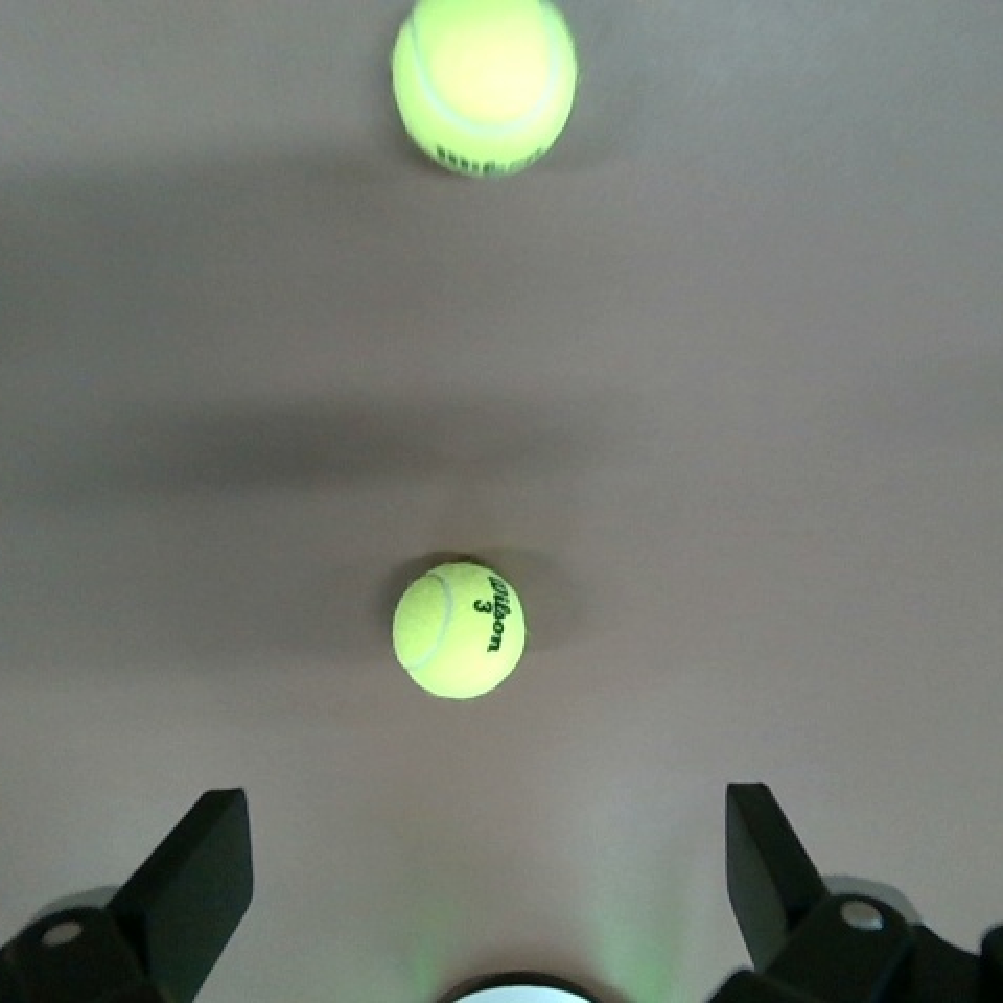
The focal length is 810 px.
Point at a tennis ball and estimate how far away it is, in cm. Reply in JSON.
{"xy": [483, 67], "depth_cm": 27.8}
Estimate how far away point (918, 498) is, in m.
0.420
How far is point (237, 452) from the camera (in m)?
0.399
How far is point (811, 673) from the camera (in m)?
0.470
